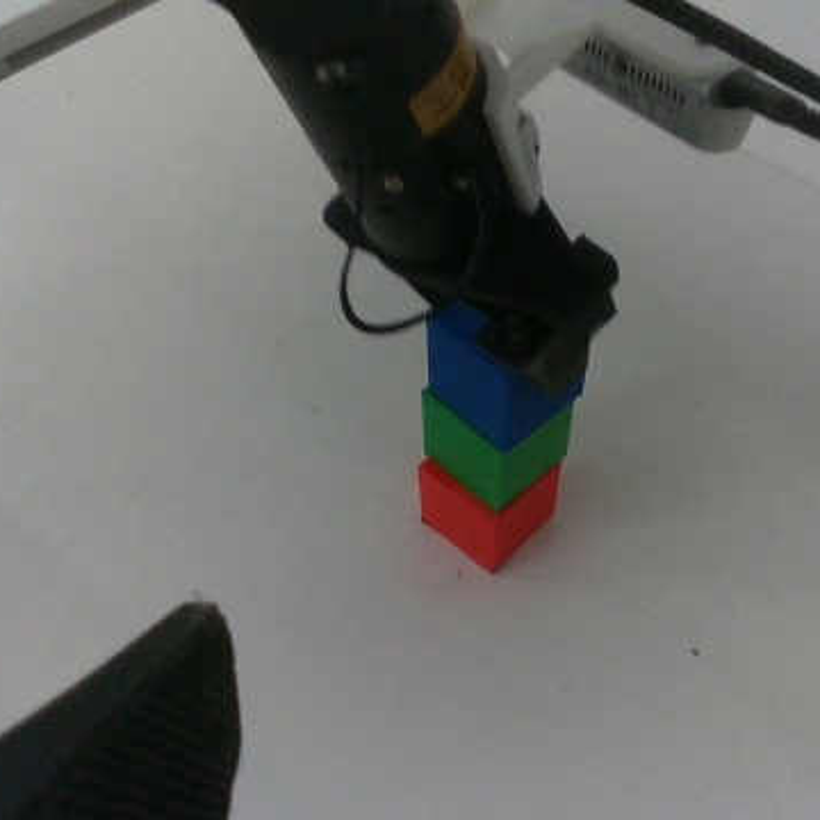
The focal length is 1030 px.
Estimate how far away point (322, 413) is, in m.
0.573
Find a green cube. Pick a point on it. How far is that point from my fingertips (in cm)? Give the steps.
Where the fingertips would meet: at (542, 693), depth ≈ 11.9 cm
Green cube: at (497, 474), depth ≈ 45.3 cm
Forward = object depth − fingertip depth = 45.3 − 11.9 = 33.4 cm
Right of the fingertips ≈ 0.1 cm
Down from the fingertips ≈ -0.6 cm
Total distance = √(forward² + right² + down²) = √(33.4² + 0.1² + (-0.6)²) = 33.4 cm
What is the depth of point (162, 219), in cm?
66.0
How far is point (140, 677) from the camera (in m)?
0.096
